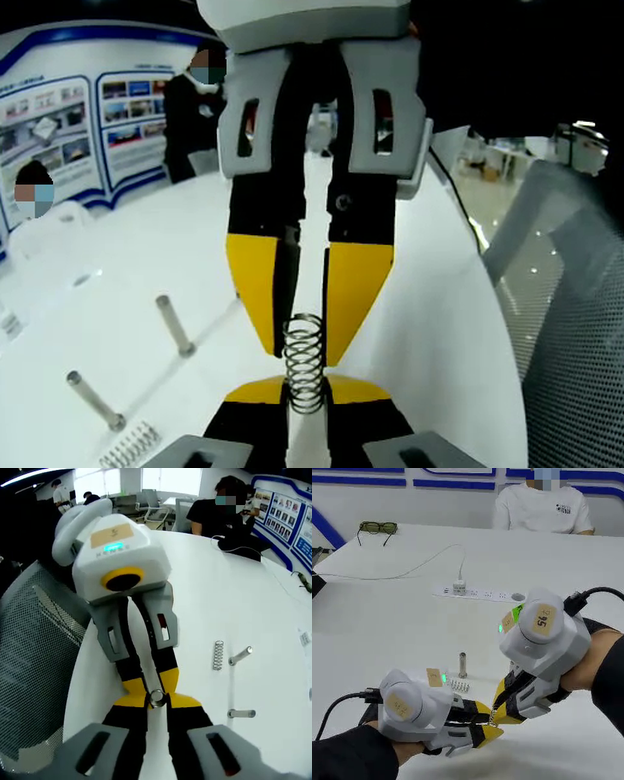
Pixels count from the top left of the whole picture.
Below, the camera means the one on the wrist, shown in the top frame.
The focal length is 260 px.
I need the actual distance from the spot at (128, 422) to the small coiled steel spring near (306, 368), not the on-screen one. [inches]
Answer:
About 6.0 in, straight-line.
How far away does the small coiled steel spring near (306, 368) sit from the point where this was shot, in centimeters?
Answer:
That's 9.4 cm.
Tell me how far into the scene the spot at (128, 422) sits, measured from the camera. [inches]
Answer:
4.3 in.
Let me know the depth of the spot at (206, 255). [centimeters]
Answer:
Close to 35.6 cm.
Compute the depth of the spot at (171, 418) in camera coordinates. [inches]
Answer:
The spot at (171, 418) sits about 4.8 in away.
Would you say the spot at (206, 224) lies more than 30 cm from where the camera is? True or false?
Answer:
True.
